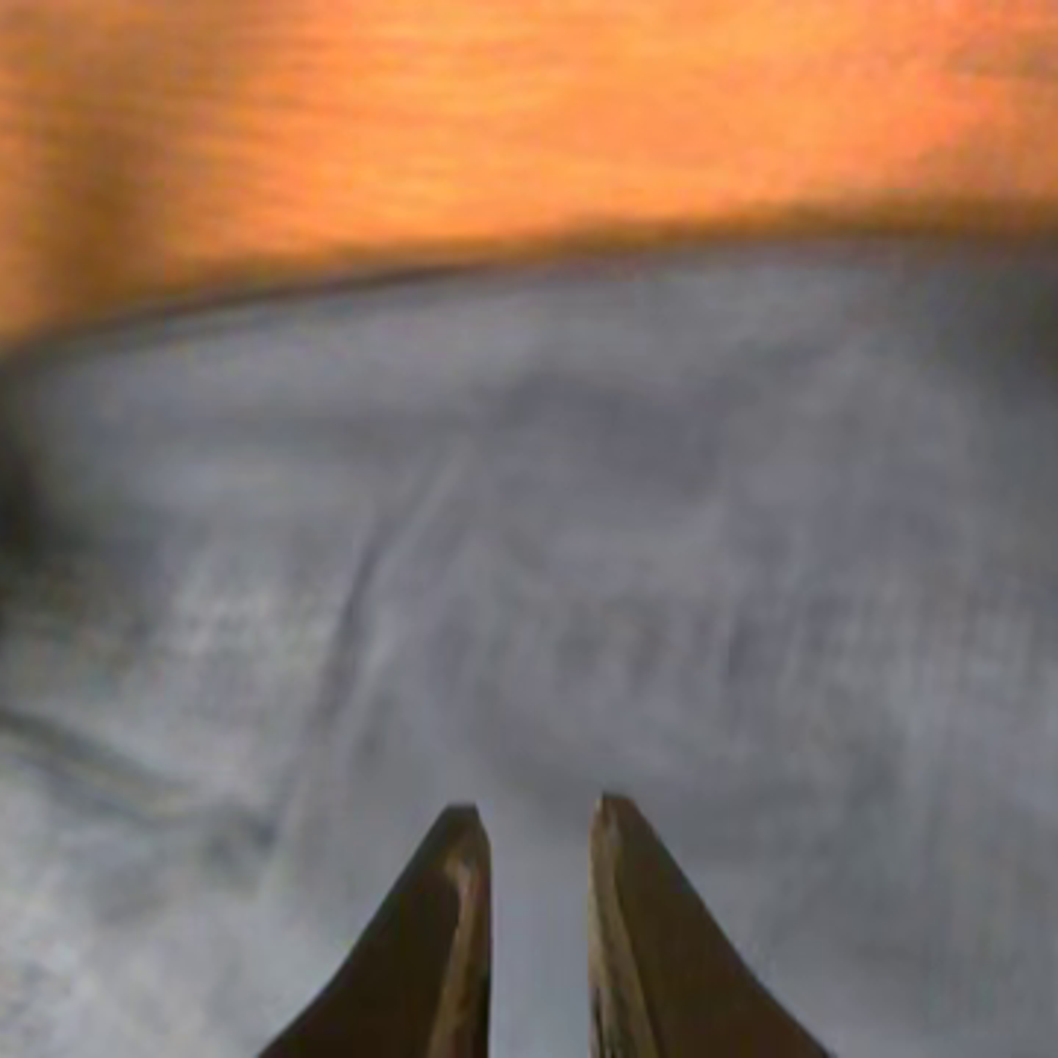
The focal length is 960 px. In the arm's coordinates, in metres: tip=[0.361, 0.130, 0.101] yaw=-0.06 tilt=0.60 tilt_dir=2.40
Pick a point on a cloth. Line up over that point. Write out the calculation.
Cloth: at (836, 530)
Going straight down, the gripper lands at: (795, 663)
Gap right in the image ≈ 0.007 m
Gap up in the image ≈ 0.027 m
Image right, in the arm's axes = (cos(yaw), sin(yaw)) = (cos(-0.06), sin(-0.06)) = (0.998, -0.060)
Image up, in the arm's axes = (-sin(yaw), cos(yaw)) = (0.060, 0.998)
Move = gap right · image right + gap up · image up = 0.007 · (0.998, -0.060) + 0.027 · (0.060, 0.998) = (0.009, 0.027) m
Goal = tip + move = (0.361, 0.130) + (0.009, 0.027) = (0.370, 0.157) m
Distance to move = √(0.009² + 0.027²) = 0.028 m
Lined up already (within 0.02 m)? 0.028 ≥ 0.02, so no
